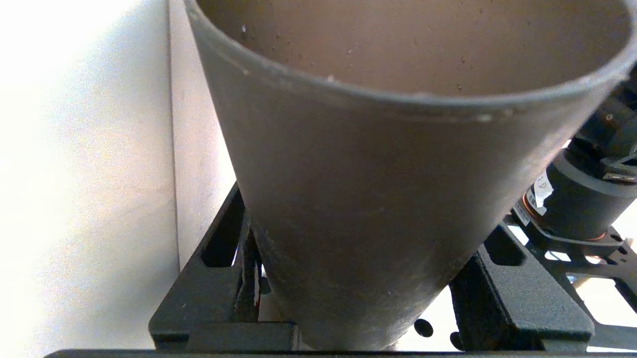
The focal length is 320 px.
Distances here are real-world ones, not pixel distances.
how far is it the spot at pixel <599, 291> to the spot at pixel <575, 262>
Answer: ~3.3 centimeters
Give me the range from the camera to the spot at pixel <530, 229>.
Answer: ~36.5 centimeters
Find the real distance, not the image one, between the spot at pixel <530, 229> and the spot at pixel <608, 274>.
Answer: ~8.2 centimeters
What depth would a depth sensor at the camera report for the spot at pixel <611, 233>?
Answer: ~36.2 centimeters
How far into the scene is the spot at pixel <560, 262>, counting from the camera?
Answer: ~34.4 centimeters
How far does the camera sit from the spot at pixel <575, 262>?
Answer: ~34.7 centimeters
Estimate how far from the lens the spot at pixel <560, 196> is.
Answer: ~34.3 centimeters
